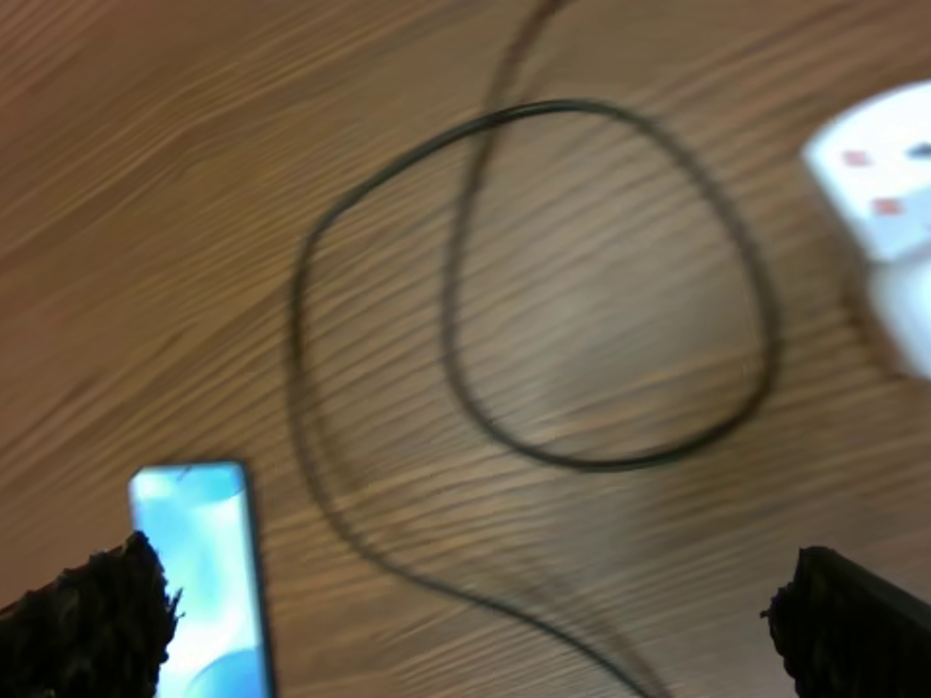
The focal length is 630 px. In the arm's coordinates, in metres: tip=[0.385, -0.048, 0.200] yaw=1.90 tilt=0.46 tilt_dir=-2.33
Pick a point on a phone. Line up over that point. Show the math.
Phone: at (189, 497)
Going straight down, the gripper lands at: (589, 411)
Offset right in the image ≈ -0.217 m
Offset up in the image ≈ -0.054 m
Image right, in the arm's axes = (cos(yaw), sin(yaw)) = (cos(1.90), sin(1.90)) = (-0.323, 0.946)
Image up, in the arm's axes = (-sin(yaw), cos(yaw)) = (-0.946, -0.323)
Move = offset right * image right + offset up * image up = -0.217 * (-0.323, 0.946) + (-0.054) * (-0.946, -0.323) = (0.121, -0.188) m
New position = tip + move = (0.385, -0.048) + (0.121, -0.188) = (0.506, -0.236) m
Distance to move = sqrt(0.121^2 + (-0.188)^2) = 0.224 m
Lined up already (within 0.02 m)? 0.224 >= 0.02, so no
